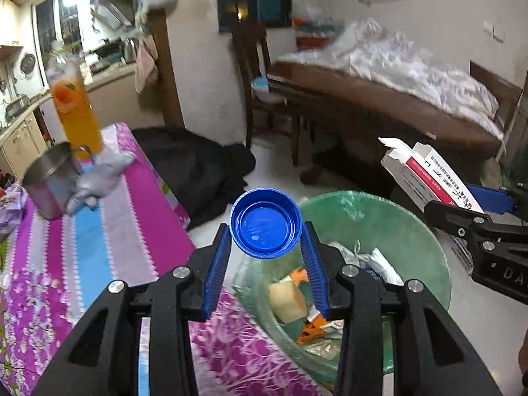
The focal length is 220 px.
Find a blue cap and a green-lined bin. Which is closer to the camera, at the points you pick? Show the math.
Blue cap: at (266, 222), depth ≈ 12.7 cm
Green-lined bin: at (391, 227), depth ≈ 29.4 cm
Comparison: 12.7 < 29.4
Closer: blue cap
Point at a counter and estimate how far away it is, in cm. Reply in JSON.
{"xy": [94, 227], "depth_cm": 26.1}
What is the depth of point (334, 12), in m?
1.46
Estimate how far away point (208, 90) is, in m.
1.41
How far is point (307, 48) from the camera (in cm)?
160.9
